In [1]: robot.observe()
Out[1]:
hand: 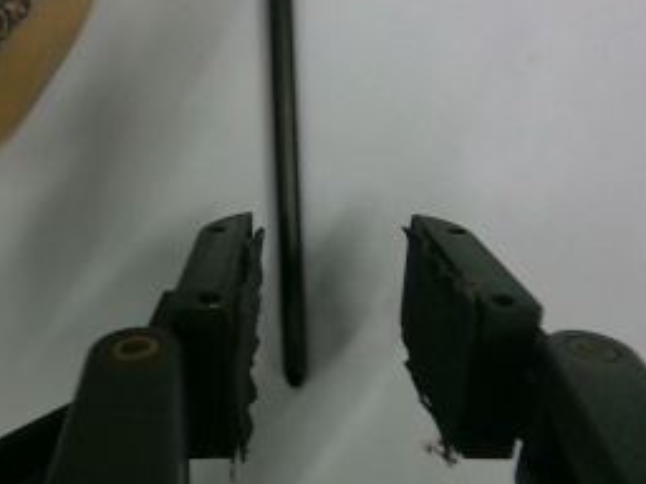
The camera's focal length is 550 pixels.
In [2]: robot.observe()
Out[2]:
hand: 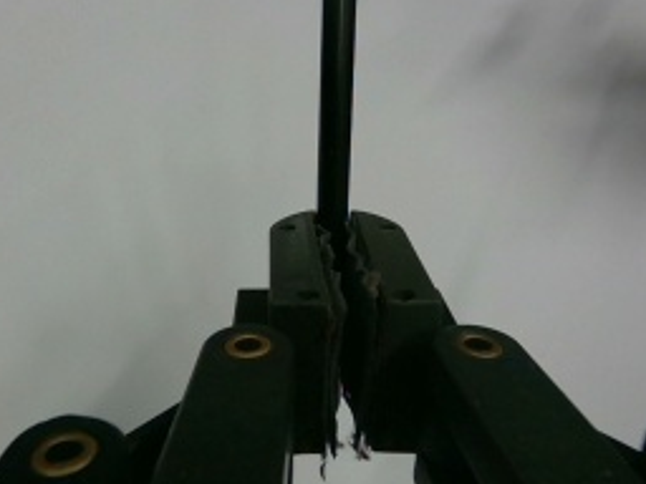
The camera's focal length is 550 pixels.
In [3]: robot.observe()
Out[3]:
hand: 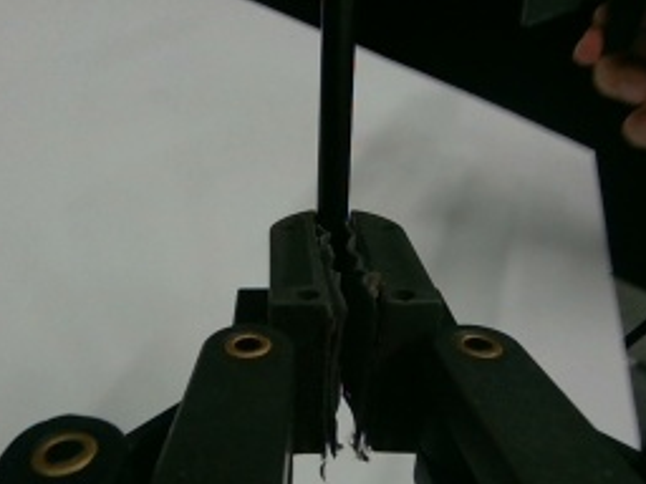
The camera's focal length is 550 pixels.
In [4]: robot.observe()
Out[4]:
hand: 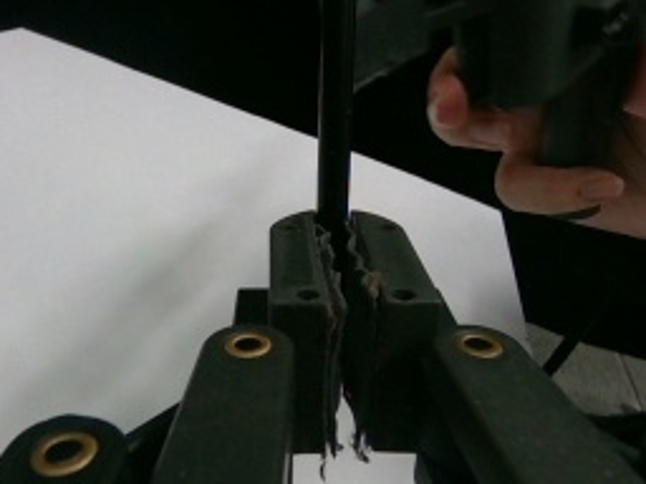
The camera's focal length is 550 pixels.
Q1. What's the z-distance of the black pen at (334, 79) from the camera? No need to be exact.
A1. about 10cm

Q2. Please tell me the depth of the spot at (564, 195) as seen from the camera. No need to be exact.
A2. about 21cm

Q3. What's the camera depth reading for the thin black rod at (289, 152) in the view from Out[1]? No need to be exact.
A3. about 12cm

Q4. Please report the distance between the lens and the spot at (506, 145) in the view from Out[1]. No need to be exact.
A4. about 12cm

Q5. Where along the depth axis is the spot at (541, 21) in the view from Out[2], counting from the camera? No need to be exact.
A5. about 38cm

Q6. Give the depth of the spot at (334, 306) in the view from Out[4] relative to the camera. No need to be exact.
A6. about 8cm

